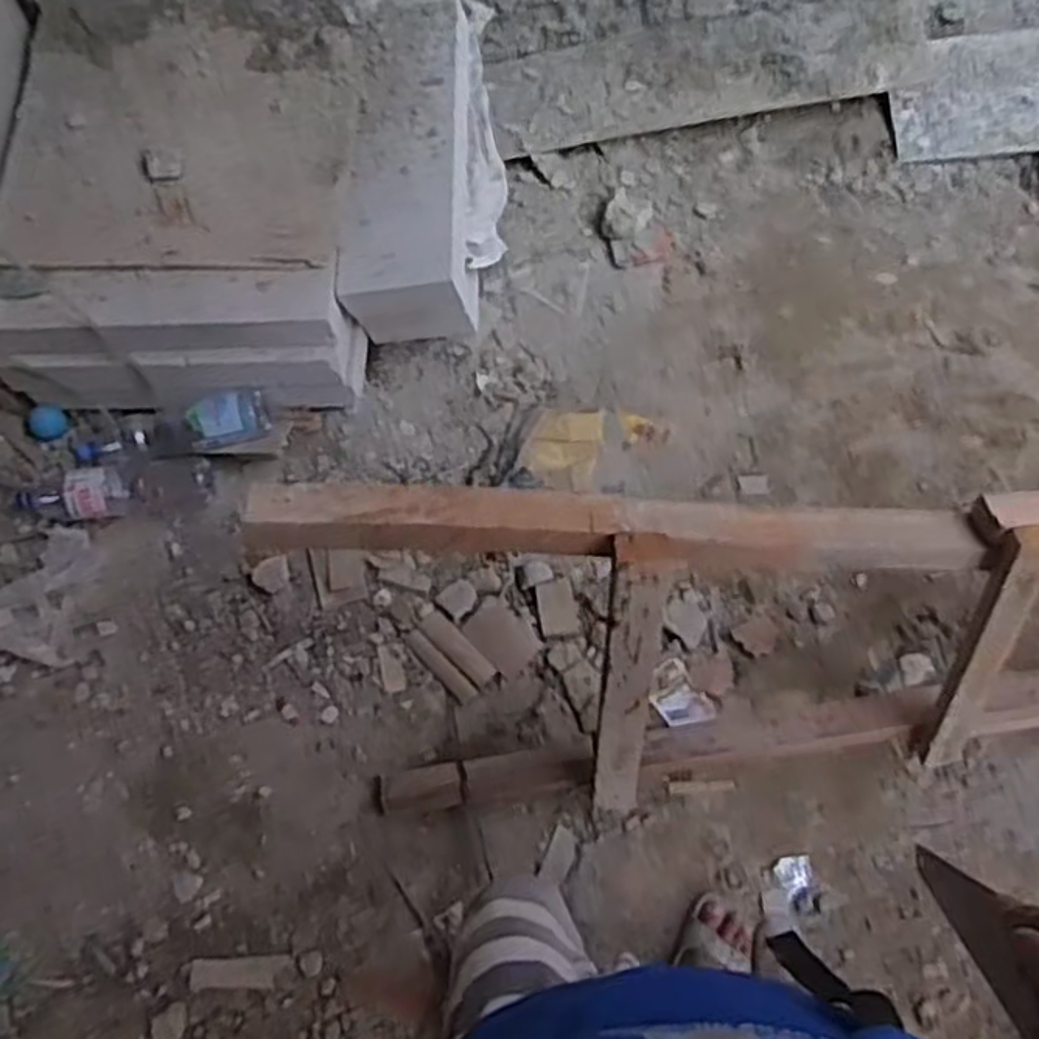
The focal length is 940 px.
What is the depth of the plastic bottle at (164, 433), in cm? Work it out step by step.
Edges: (81, 464), (265, 402)
Physical span: about 33.9 cm
Span in pixels = sqrt((265 - 81)^2 + (464 - 402)^2) = 194 px
Depth = focal length * physical span / span in pixels = 940 * 33.9 / 194 = 164.3 cm
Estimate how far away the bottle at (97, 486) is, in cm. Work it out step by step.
Edges: (9, 502), (213, 477)
Physical span: about 35.9 cm
Span in pixels = sqrt((213 - 9)^2 + (502 - 477)^2) = 206 px
Depth = focal length * physical span / span in pixels = 940 * 35.9 / 206 = 163.8 cm
